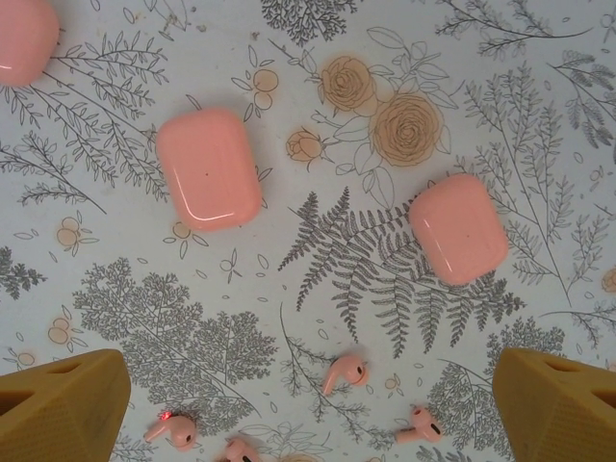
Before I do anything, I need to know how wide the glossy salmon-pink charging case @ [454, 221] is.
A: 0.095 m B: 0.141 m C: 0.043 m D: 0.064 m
C
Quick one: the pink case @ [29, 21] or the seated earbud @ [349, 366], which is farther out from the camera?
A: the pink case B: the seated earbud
B
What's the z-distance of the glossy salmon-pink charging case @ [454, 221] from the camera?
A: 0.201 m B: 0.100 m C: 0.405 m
A
